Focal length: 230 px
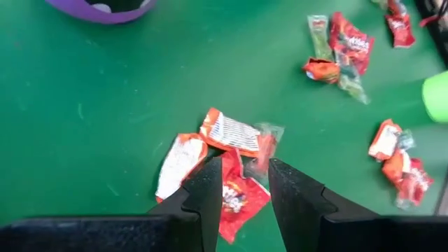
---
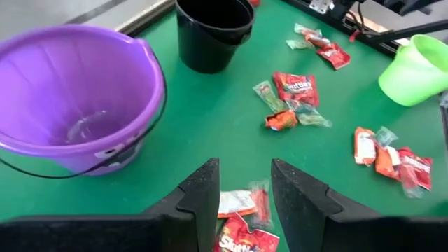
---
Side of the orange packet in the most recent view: right.
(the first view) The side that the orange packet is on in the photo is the right.
